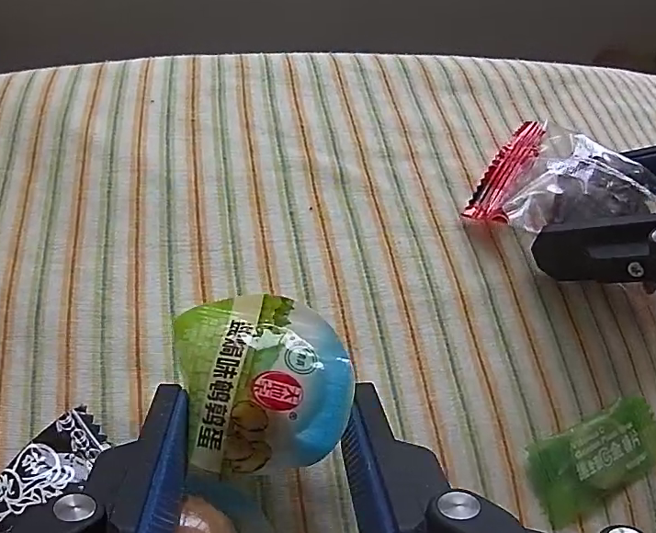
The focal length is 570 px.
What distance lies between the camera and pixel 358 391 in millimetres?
116

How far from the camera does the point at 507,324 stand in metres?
0.163

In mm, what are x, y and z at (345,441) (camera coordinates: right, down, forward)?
(4, 36, 113)

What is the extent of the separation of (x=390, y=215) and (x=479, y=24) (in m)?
0.652

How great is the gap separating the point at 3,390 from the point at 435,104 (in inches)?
7.15

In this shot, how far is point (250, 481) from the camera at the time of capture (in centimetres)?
12.7

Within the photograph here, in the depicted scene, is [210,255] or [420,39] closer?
[210,255]

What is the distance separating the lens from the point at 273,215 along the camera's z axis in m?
0.171

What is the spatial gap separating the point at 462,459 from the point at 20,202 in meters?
0.150

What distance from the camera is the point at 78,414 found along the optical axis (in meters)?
0.122

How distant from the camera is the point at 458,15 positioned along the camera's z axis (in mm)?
695

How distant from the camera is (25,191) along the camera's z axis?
0.161 metres

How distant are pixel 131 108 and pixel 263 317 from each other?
11.0 centimetres

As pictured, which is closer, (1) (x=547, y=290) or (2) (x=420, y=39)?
(1) (x=547, y=290)

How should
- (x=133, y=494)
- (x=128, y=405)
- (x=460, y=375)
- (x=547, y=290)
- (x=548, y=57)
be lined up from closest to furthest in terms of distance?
1. (x=133, y=494)
2. (x=128, y=405)
3. (x=460, y=375)
4. (x=547, y=290)
5. (x=548, y=57)

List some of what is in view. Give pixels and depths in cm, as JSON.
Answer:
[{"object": "striped cloth", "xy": [112, 214], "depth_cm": 16.0}, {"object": "green candy packet", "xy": [599, 458], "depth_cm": 14.0}, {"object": "black packet", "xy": [20, 485], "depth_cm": 10.6}]

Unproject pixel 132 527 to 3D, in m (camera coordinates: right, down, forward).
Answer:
(-0.027, 0.037, 0.071)

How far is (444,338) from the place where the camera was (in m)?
0.157
